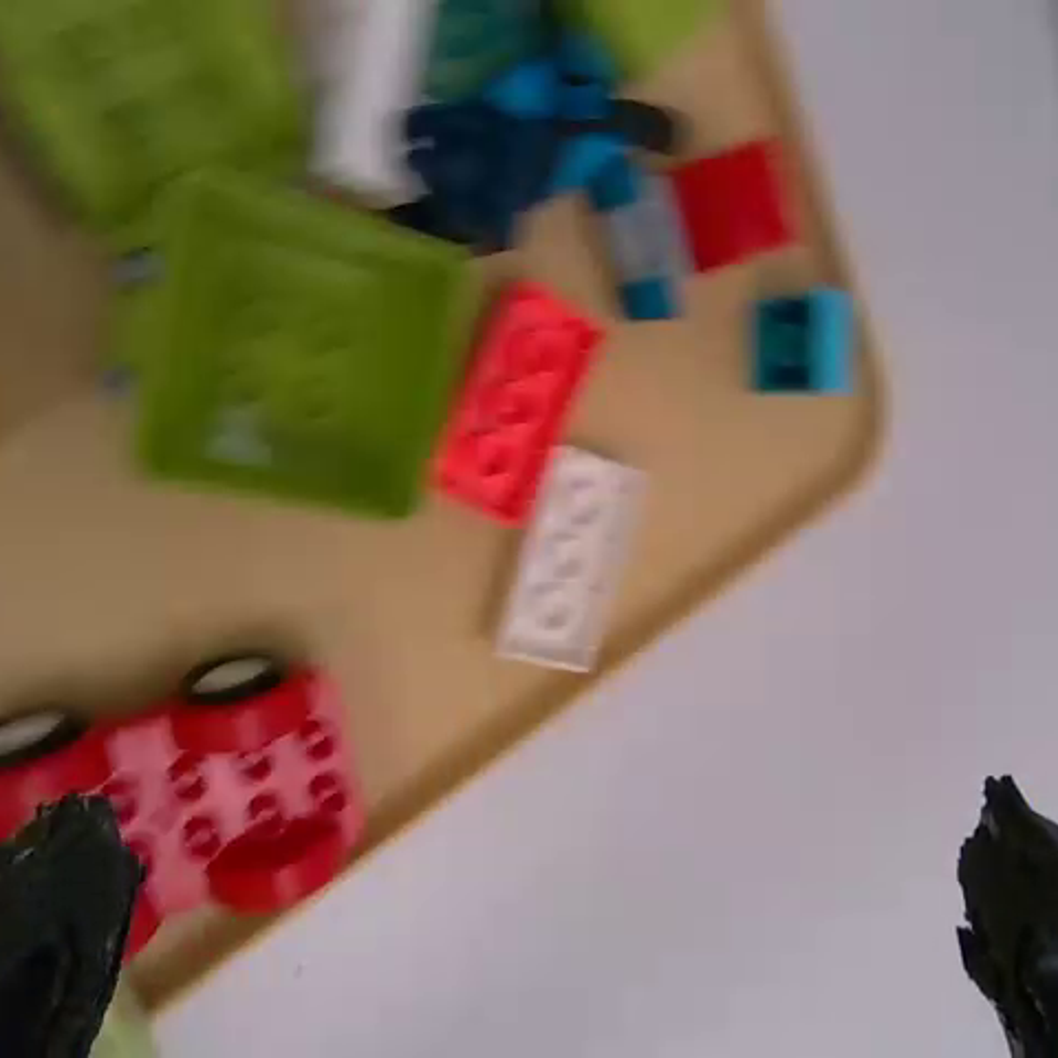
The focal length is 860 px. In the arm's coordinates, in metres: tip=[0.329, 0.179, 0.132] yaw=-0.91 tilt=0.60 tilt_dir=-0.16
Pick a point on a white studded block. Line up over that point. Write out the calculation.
White studded block: pixel (589, 497)
Where the gripper would land: (280, 630)
Error right in the picture ≈ 0.090 m
Error up in the picture ≈ 0.036 m
Picture right, in the arm's axes = (cos(yaw), sin(yaw)) = (cos(-0.91), sin(-0.91)) = (0.614, -0.790)
Picture up, in the arm's axes = (-sin(yaw), cos(yaw)) = (0.790, 0.614)
Move = error right · picture right + error up · picture up = 0.090 · (0.614, -0.790) + 0.036 · (0.790, 0.614) = (0.084, -0.049) m
New position = tip + move = (0.329, 0.179) + (0.084, -0.049) = (0.413, 0.130) m
Length of the move = √(0.084² + (-0.049)²) = 0.097 m
Already lined up (within 0.02 m)? 0.097 ≥ 0.02, so no
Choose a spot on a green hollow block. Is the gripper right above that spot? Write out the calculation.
Green hollow block: pixel (300, 336)
Where the gripper would land: (280, 630)
Error right in the picture ≈ 0.001 m
Error up in the picture ≈ 0.076 m
Picture right, in the arm's axes = (cos(yaw), sin(yaw)) = (cos(-0.91), sin(-0.91)) = (0.614, -0.790)
Picture up, in the arm's axes = (-sin(yaw), cos(yaw)) = (0.790, 0.614)
Move = error right · picture right + error up · picture up = 0.001 · (0.614, -0.790) + 0.076 · (0.790, 0.614) = (0.061, 0.046) m
New position = tip + move = (0.329, 0.179) + (0.061, 0.046) = (0.390, 0.225) m
Length of the move = √(0.061² + 0.046²) = 0.076 m
Lined up (within 0.02 m)? 0.076 ≥ 0.02, so no
